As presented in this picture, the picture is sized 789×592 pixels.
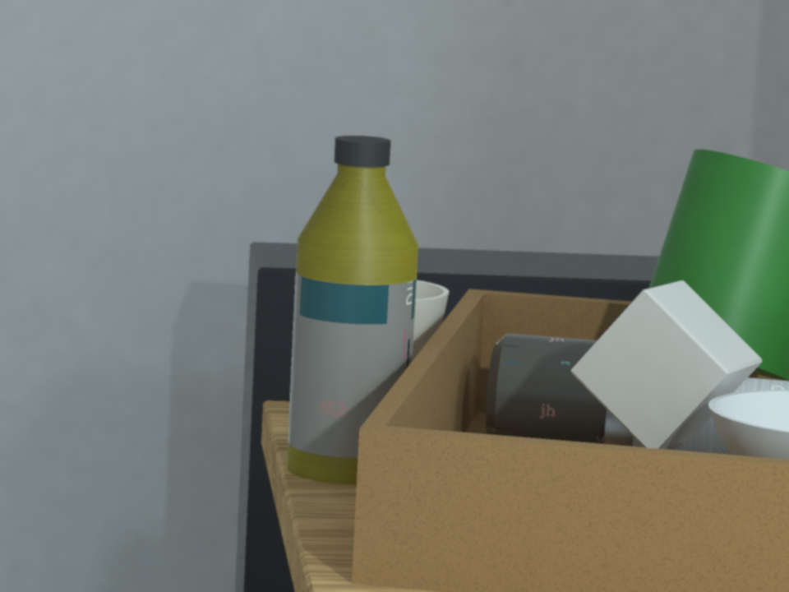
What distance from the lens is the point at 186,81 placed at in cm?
408.5

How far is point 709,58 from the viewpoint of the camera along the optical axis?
4.270 metres

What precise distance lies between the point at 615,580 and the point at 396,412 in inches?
5.37

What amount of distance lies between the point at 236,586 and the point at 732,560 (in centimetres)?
228.8

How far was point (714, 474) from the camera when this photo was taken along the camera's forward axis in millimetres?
1380

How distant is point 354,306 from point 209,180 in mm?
2543

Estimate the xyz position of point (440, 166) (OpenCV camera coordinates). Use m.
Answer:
(0.064, -0.181, 4.198)

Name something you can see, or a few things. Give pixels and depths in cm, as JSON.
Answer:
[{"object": "bottle", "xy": [349, 312], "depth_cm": 159.2}]

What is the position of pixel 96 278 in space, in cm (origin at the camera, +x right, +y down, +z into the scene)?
(-40.8, -2.4, 410.4)

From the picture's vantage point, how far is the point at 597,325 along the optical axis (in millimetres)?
1773

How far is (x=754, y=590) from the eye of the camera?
138.7 centimetres

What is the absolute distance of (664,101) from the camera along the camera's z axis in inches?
167.89

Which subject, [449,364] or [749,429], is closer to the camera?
[749,429]

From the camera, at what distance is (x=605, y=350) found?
1.523 metres

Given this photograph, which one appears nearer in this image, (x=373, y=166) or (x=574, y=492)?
(x=574, y=492)

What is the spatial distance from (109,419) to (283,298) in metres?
0.794

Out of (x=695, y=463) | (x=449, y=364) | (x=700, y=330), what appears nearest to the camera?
(x=695, y=463)

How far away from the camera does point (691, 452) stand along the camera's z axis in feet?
4.556
